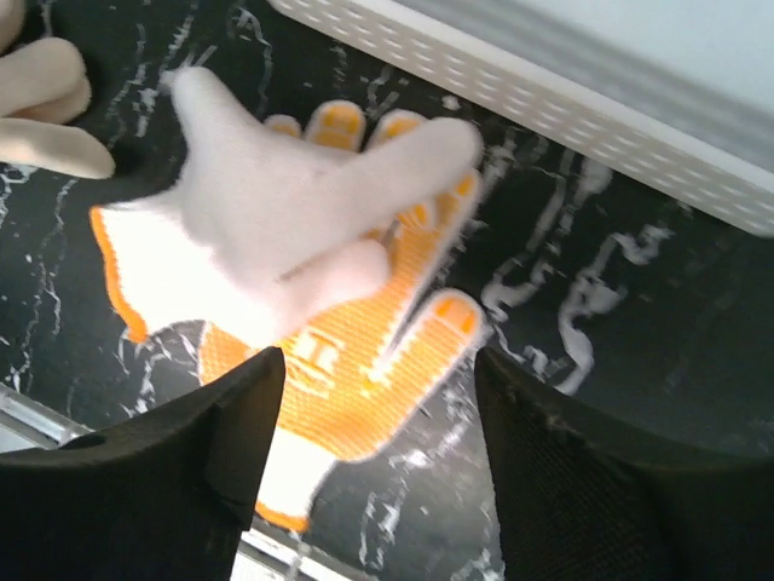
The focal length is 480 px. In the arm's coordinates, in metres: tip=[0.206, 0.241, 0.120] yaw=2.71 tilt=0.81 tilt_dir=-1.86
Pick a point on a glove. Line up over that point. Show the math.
Glove: at (369, 357)
Where the gripper would land: (411, 321)
Offset right in the image ≈ -0.022 m
Offset up in the image ≈ -0.020 m
Image right, in the arm's axes = (cos(yaw), sin(yaw)) = (cos(2.71), sin(2.71)) = (-0.908, 0.418)
Image up, in the arm's axes = (-sin(yaw), cos(yaw)) = (-0.418, -0.908)
Move = offset right × image right + offset up × image up = -0.022 × (-0.908, 0.418) + (-0.020) × (-0.418, -0.908) = (0.028, 0.009) m
New position = tip + move = (0.206, 0.241) + (0.028, 0.009) = (0.234, 0.250) m
Distance to move = √(0.028² + 0.009²) = 0.029 m
Already lined up (within 0.02 m)? 0.029 ≥ 0.02, so no
